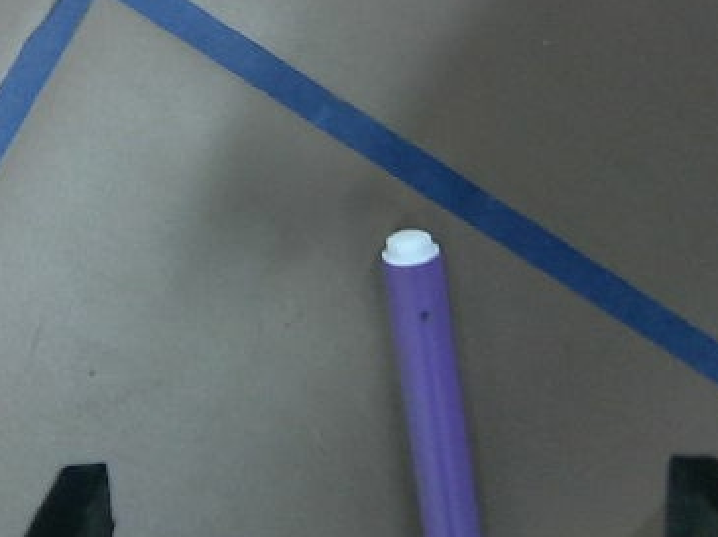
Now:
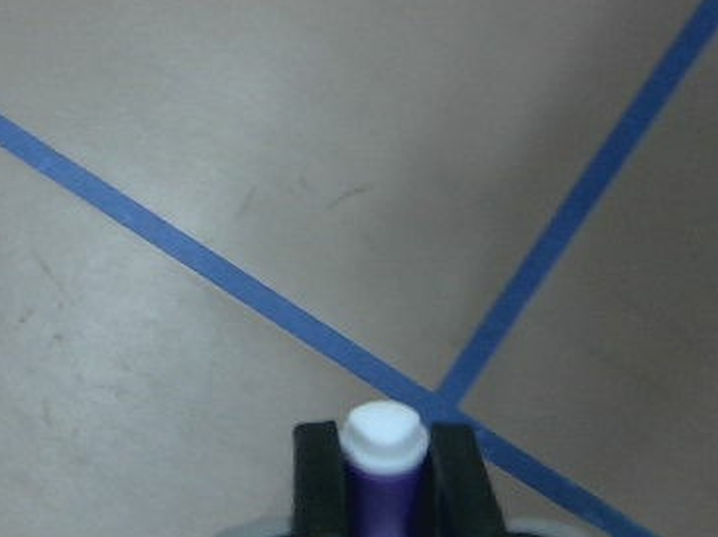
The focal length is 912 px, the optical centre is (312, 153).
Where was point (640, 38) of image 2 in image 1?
out of view
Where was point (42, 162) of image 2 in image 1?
[312, 109]
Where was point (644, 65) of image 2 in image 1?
out of view
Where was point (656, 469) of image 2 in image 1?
out of view
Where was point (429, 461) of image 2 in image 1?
on the gripper
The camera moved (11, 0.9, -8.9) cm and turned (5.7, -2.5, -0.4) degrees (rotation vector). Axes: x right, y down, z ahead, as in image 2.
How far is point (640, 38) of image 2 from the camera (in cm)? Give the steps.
Match in image 1: out of view, so can't triangulate
Depth ≈ 31.3 cm
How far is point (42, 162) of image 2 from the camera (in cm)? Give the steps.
Match in image 1: (312, 109)
Lens distortion: small
With the camera's turn undone = (312, 109) rotated by (-5.7, 2.5, 0.4) degrees = (352, 200)
Disparity in x = 352 − 42 = 310 px
Pixels from centre = 352 − 312 = 40 px
Depth = (focal length × move right − pixels from centre × move ahead) / disparity = (912 × 11 − 40 × (-8.9)) / 310 = (10032 − (-356)) / 310 = 10388 / 310 = 33.5 cm
